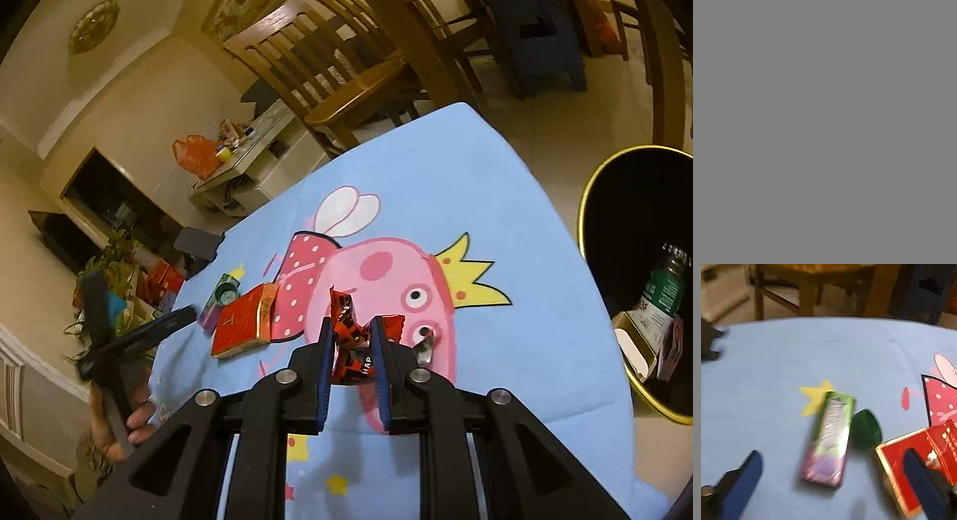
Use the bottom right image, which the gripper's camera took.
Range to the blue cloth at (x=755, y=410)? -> The range from the camera to the blue cloth at (x=755, y=410) is 16.8 cm.
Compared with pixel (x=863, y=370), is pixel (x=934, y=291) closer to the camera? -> No
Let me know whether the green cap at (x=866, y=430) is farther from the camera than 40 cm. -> No
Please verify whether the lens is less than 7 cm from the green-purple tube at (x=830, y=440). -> No
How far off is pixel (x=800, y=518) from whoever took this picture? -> Pixel (x=800, y=518) sits 11.5 cm from the camera.
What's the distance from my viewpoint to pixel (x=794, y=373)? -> Relative to the camera, pixel (x=794, y=373) sits at a depth of 20.1 cm.
